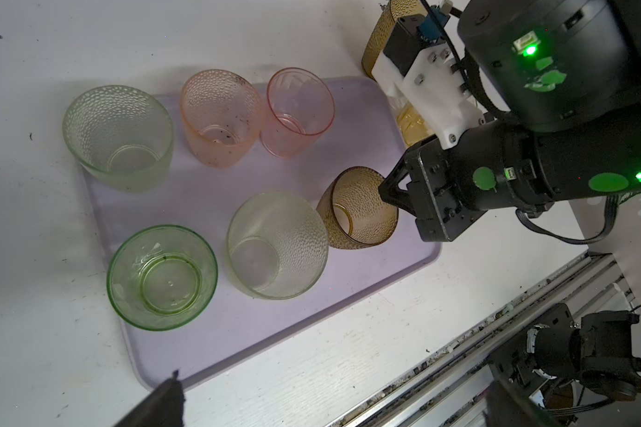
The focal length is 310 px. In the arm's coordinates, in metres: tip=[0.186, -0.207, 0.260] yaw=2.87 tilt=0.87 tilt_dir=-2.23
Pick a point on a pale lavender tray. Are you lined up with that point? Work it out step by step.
Pale lavender tray: pixel (241, 324)
Where the gripper would land if it went straight down: (226, 347)
Gap right in the picture ~ 0.012 m
Gap up in the picture ~ 0.021 m
Picture right, in the arm's axes = (cos(yaw), sin(yaw)) = (cos(2.87), sin(2.87)) = (-0.963, 0.268)
Picture up, in the arm's axes = (-sin(yaw), cos(yaw)) = (-0.268, -0.963)
Move = gap right * picture right + gap up * picture up = 0.012 * (-0.963, 0.268) + 0.021 * (-0.268, -0.963) = (-0.017, -0.017) m
New position = tip + move = (0.186, -0.207) + (-0.017, -0.017) = (0.169, -0.224) m
Distance to move = sqrt((-0.017)**2 + (-0.017)**2) = 0.024 m
Lined up (within 0.02 m)? 0.024 >= 0.02, so no
